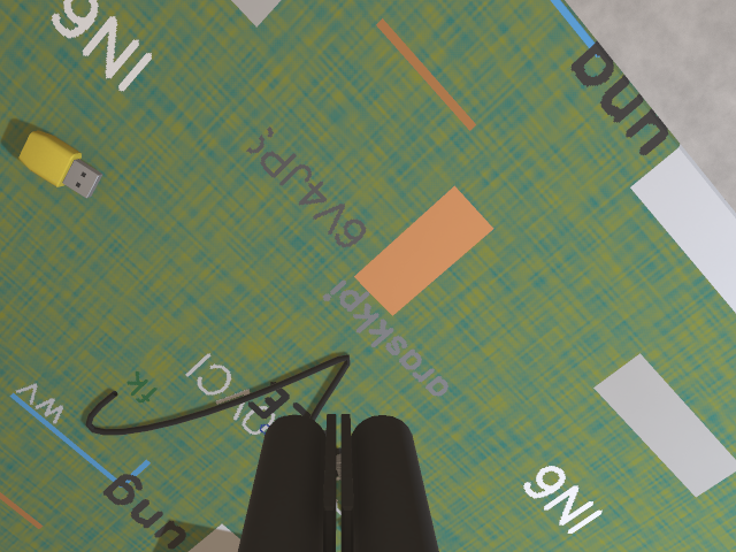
Input: Is the surface at (115, 546) nearer the camera than the surface at (460, 18), or is it the reverse?
Output: It's the surface at (460, 18).
Input: In terms of distance from the camera, does the surface at (44, 498) exceed the surface at (139, 71)? (Y/N)
Output: Y
Input: Which of the surface at (478, 416) and the plug at (59, 163) is at the front, depth-wise?
Output: The plug at (59, 163) is closer.
